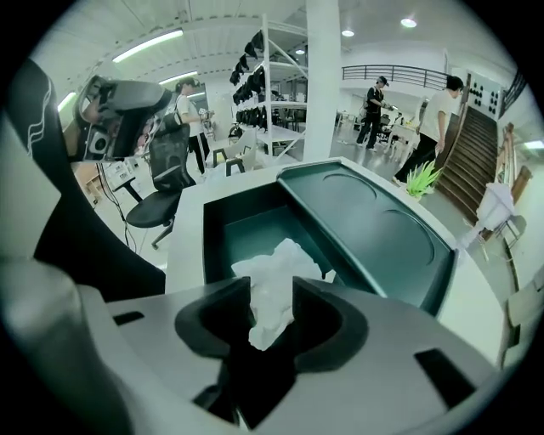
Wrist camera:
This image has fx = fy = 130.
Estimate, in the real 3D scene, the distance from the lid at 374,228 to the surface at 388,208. My estimate is 5.4 cm.
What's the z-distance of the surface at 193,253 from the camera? I'd estimate 17.9 cm.
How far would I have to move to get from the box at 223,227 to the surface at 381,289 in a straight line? ~21.2 cm
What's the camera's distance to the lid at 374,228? That's 11.1 cm.
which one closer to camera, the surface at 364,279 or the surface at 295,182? The surface at 364,279, I think.
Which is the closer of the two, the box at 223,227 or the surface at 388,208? I'd say the surface at 388,208.
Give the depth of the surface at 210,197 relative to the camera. The camera is 28.5 cm from the surface at 210,197.
